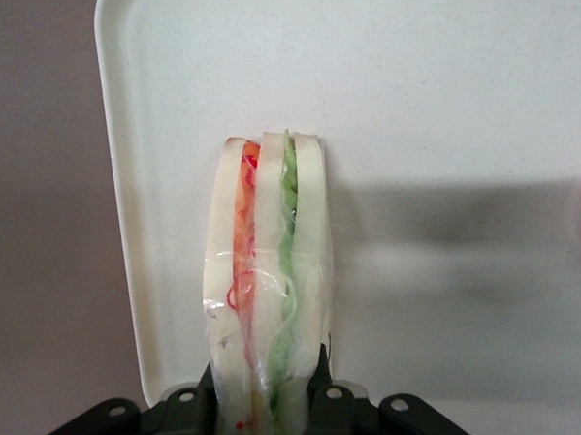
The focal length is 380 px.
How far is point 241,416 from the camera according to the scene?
125 millimetres

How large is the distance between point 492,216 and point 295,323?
10.9cm

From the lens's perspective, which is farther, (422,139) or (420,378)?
(420,378)

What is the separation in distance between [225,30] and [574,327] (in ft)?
0.727

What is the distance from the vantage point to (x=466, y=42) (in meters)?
0.163

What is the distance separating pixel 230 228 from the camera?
15.1cm

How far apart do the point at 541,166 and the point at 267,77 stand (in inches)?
5.22

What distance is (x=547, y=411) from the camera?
0.190 metres

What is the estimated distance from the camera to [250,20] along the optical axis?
0.178 m

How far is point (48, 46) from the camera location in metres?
0.204

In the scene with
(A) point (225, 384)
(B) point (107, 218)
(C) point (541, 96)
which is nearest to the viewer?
(A) point (225, 384)

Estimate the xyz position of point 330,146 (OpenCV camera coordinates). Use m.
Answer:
(0.019, -0.034, 0.184)

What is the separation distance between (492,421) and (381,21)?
0.691ft

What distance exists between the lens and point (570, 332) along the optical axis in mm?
180

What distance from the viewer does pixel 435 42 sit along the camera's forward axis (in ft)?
0.541

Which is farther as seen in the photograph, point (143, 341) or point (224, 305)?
point (143, 341)

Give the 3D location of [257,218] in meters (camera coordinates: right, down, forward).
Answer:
(-0.013, 0.000, 0.151)

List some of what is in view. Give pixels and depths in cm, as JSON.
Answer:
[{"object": "sandwich", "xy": [267, 279], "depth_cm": 13.9}, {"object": "cream tray", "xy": [447, 103], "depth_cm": 16.9}]
